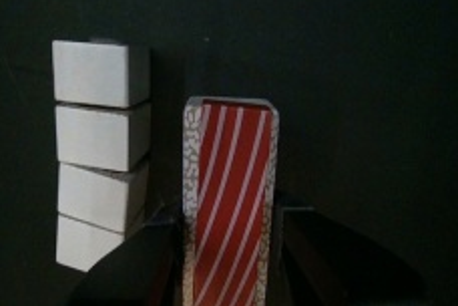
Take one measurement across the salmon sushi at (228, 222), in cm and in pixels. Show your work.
Physical size ≈ 3.2 cm
Edges: (185, 222), (270, 222)
Size in pixels = 270 - 185 = 85 px
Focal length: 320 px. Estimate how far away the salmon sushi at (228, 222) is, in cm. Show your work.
Depth = focal length × physical size / size in pixels = 320 × 3.2 / 85 = 12.0 cm
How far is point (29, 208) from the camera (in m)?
0.20
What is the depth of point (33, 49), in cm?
17.7
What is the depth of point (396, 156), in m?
0.15
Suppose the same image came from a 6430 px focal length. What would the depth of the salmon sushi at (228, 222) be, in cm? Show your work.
Depth = focal length × physical size / size in pixels = 6430 × 3.2 / 85 = 242.1 cm
